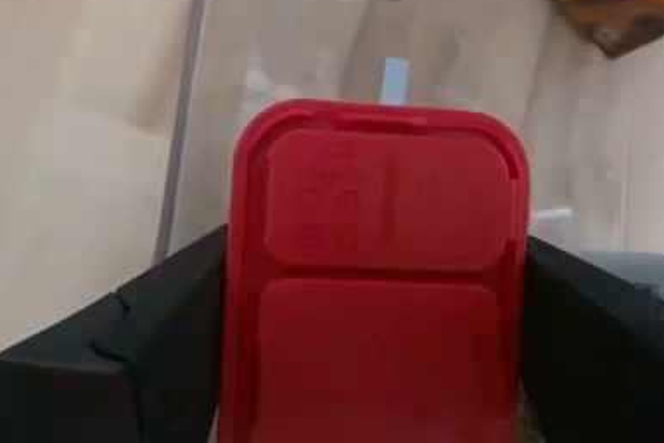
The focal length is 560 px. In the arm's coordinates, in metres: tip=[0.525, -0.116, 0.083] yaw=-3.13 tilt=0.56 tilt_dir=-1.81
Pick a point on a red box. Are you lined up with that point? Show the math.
Red box: pixel (383, 191)
Where the gripper would land: (380, 245)
Error right in the image ≈ -0.005 m
Error up in the image ≈ 0.008 m
Image right, in the arm's axes = (cos(yaw), sin(yaw)) = (cos(-3.13), sin(-3.13)) = (-1.000, -0.012)
Image up, in the arm's axes = (-sin(yaw), cos(yaw)) = (0.012, -1.000)
Move = error right × image right + error up × image up = -0.005 × (-1.000, -0.012) + 0.008 × (0.012, -1.000) = (0.005, -0.008) m
Target = tip + move = (0.525, -0.116) + (0.005, -0.008) = (0.530, -0.124) m
Distance to move = √(0.005² + (-0.008)²) = 0.009 m
Lined up (within 0.02 m)? 0.009 < 0.02, so yes
